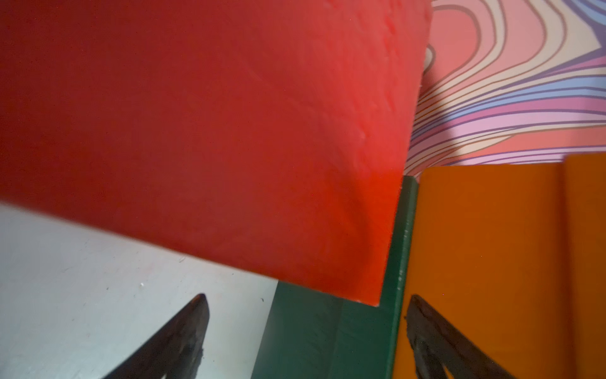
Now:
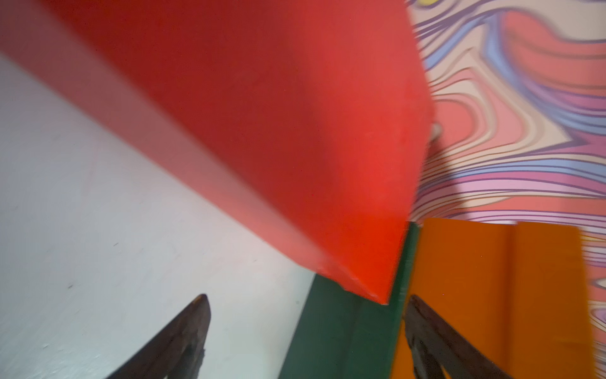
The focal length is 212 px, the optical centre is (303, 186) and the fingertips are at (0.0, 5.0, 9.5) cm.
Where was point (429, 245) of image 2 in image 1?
[431, 204]
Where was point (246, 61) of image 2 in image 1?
out of view
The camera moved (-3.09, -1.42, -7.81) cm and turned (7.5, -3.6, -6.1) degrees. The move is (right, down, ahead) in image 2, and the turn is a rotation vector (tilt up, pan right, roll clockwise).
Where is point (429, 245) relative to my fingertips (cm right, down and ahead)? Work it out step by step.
In image 1: (431, 204)
Lens distortion: small
With the camera's turn undone = (431, 204) rotated by (-7.5, 3.6, 6.1) degrees = (449, 249)
Shift in x = 449 − 429 = 20 px
Pixels from centre = 449 − 303 = 146 px
Depth = (focal length × move right − pixels from centre × move ahead) ÷ shift = (212 × (-3.09) − 146 × (-7.81)) ÷ 20 = (-655.08 − (-1140.26)) ÷ 20 = 485.18 ÷ 20 = 24.3 cm
Right of the camera ≈ 14.4 cm
Down from the camera ≈ 6.3 cm
Offset = (right, down, depth) − fingertips = (14.4, 6.3, 24.3) − (0.0, 5.0, 9.5) = (14.4, 1.3, 14.8) cm
If I closed now, would that point be between the fingertips? no
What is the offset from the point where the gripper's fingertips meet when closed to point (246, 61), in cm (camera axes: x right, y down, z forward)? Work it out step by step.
In image 1: out of view, so can't triangulate
Depth by eye ≈ 9.2 cm
Right of the camera ≈ -2.5 cm
Down from the camera ≈ -5.1 cm
Offset = (right, down, depth) − fingertips = (-2.5, -5.1, 9.2) − (0.0, 5.0, 9.5) = (-2.5, -10.1, -0.3) cm
If I closed now, would that point be between the fingertips? no
